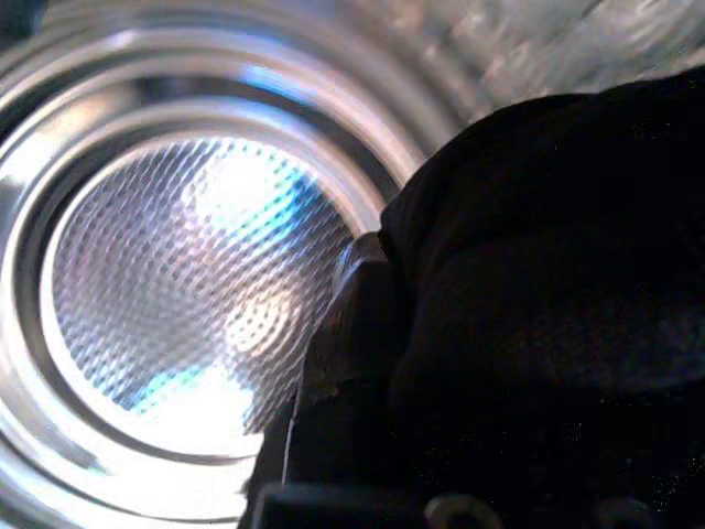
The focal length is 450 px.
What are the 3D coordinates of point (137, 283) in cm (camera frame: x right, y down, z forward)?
(-21.2, 2.5, 44.0)

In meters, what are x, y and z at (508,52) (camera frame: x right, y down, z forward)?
(0.125, -0.163, 0.347)

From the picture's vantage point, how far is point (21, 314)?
1.364 feet

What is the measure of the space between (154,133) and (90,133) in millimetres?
54

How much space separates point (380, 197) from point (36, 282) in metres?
0.340

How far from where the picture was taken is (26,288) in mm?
418

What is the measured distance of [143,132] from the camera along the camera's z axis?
416 mm

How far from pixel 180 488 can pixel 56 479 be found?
11.1 cm

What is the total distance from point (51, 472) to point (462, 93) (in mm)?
506

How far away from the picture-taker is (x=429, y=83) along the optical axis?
38.3cm

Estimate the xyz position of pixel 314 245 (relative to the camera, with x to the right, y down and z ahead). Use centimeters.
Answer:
(-3.6, -1.4, 44.7)

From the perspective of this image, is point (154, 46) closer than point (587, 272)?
No

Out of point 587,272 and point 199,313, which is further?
point 199,313

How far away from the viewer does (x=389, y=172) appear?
0.425m

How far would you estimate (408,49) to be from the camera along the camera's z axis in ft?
1.220

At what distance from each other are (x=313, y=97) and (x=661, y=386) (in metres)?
0.399

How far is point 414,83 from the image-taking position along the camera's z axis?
0.386 meters

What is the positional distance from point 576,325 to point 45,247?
1.591ft

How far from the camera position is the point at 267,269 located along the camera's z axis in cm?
44.8

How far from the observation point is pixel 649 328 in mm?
59

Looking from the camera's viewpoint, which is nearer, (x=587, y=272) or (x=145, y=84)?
(x=587, y=272)
